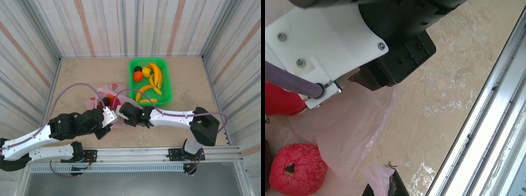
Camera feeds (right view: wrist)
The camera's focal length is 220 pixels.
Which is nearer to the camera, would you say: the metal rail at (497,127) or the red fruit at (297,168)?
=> Pretty sure it's the red fruit.
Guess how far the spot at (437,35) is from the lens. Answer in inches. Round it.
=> Close to 14 inches.
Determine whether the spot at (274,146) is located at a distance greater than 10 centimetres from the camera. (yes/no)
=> Yes.
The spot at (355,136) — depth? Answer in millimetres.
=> I'd say 315 millimetres.
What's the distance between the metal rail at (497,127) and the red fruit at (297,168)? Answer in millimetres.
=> That's roughly 272 millimetres.
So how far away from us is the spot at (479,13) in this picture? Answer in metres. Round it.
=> Its depth is about 0.37 metres.
